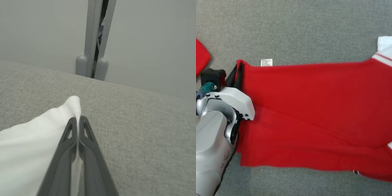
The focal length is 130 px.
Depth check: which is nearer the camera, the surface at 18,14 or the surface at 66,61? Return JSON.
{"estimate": "surface at 18,14"}
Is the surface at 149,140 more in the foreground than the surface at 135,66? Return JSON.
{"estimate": true}
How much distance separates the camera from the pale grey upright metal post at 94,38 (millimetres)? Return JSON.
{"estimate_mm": 396}
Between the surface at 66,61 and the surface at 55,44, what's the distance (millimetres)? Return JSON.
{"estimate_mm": 70}
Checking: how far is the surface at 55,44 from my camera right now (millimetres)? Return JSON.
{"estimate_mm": 411}
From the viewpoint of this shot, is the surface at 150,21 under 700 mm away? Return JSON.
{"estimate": true}
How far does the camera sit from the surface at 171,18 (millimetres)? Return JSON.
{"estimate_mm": 341}
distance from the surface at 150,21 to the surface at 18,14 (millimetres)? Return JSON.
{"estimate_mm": 355}
